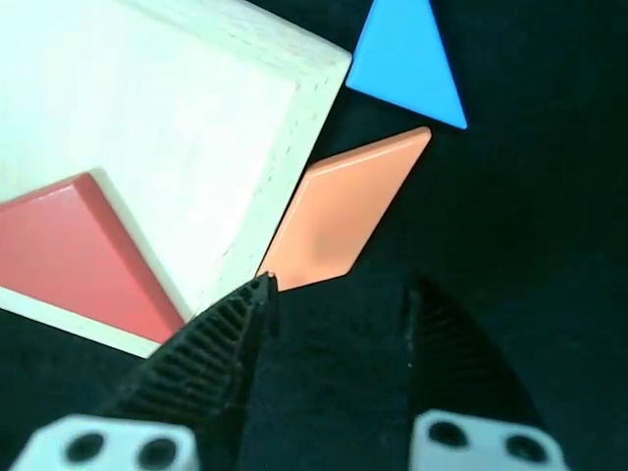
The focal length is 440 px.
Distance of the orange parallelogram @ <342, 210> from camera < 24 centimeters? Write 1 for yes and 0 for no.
1
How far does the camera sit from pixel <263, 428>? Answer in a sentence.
The camera is 18.5 centimeters from pixel <263, 428>.
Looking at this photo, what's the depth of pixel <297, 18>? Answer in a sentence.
I'd estimate 11.3 centimeters.
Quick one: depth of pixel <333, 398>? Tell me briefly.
Depth: 17.6 centimeters.
